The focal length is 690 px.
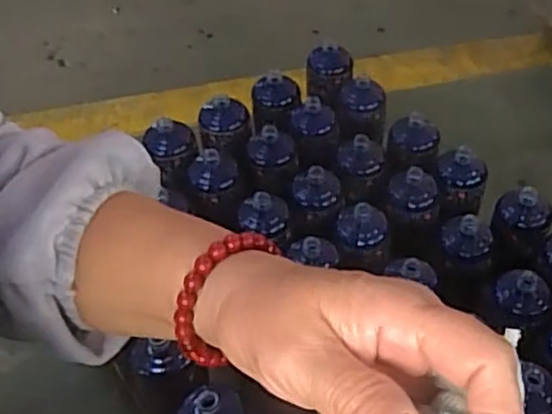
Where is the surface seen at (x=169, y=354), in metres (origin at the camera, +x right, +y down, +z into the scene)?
(-0.122, 0.174, 0.827)

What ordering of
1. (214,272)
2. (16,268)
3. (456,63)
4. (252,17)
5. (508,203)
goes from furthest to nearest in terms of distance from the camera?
(252,17) → (456,63) → (508,203) → (16,268) → (214,272)

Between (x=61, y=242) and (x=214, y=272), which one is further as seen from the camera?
(x=61, y=242)

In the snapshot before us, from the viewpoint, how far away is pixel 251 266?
27.7 cm

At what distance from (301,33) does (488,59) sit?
462mm

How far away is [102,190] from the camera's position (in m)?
0.332

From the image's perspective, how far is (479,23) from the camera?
1654mm

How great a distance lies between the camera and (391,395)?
21.8 centimetres

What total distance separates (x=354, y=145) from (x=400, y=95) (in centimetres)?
55.5

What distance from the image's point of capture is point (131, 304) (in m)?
0.309

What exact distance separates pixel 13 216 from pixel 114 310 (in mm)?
60

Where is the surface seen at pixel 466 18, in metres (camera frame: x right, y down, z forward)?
(0.473, -0.467, 1.669)

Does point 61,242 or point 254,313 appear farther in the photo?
point 61,242

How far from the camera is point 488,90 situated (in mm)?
1516

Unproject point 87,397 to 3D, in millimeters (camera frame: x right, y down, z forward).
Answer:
(-278, 284, 1066)

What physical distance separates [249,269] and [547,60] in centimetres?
143.2

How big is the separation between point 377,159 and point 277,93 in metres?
0.230

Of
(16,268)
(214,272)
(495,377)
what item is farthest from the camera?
(16,268)

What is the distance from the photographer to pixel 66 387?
107.6 cm

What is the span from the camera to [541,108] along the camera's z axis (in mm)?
1489

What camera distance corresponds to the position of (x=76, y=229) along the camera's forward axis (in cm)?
31.7

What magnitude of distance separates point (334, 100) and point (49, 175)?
2.889 feet

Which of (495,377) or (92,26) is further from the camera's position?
(92,26)
